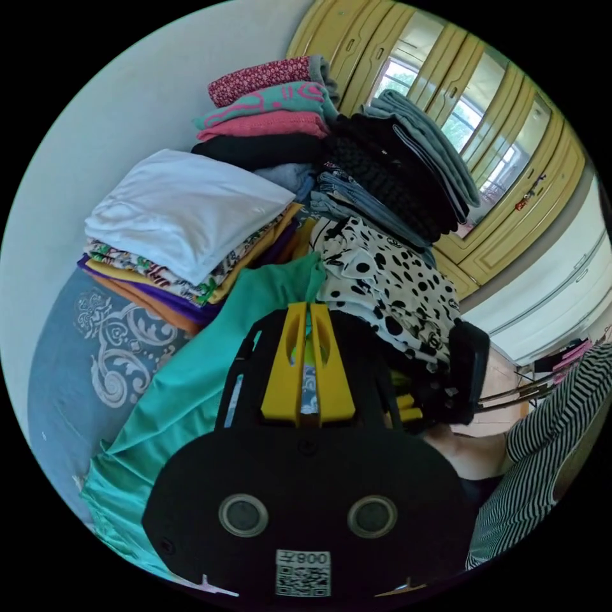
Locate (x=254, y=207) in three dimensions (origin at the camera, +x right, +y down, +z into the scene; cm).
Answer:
(-10.3, -19.9, 29.9)

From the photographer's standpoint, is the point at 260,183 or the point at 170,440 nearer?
the point at 170,440

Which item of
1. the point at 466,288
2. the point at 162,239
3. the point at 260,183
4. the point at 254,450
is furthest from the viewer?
the point at 466,288

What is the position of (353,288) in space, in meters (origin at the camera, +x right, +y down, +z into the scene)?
(0.069, -0.037, 0.272)

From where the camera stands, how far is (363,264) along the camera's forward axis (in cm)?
28.7

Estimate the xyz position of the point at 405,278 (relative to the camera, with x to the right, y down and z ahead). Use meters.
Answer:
(0.213, -0.074, 0.362)

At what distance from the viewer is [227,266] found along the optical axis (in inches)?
9.06

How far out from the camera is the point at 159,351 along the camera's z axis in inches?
10.41

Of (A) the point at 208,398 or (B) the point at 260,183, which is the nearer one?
(A) the point at 208,398

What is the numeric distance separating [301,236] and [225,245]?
267 mm

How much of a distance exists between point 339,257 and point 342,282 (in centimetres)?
4.6

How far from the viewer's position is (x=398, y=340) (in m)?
0.28

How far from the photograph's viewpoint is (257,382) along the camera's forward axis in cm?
7.2

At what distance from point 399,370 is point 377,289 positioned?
0.532ft

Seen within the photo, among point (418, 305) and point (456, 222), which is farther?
point (456, 222)

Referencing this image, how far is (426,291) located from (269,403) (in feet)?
1.48

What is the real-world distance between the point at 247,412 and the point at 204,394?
247 mm

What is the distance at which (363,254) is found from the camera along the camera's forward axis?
11.64 inches

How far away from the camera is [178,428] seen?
0.705 feet

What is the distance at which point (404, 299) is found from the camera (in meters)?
0.31

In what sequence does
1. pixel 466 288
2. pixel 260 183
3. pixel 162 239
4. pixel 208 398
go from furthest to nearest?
pixel 466 288
pixel 260 183
pixel 208 398
pixel 162 239

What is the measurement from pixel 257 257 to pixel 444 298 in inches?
18.75

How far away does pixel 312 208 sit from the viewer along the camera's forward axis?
575 millimetres
